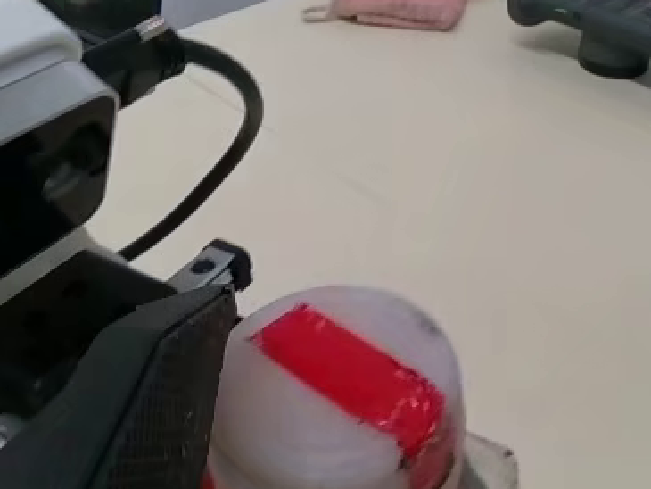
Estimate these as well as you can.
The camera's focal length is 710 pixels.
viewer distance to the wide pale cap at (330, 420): 0.104 meters
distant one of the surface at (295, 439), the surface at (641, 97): the surface at (641, 97)
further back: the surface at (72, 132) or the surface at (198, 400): the surface at (72, 132)
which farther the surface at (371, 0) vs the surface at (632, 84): the surface at (371, 0)
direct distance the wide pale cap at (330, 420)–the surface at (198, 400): 0.024 meters
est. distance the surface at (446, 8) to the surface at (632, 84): 0.219 meters
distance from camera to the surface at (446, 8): 0.724 meters
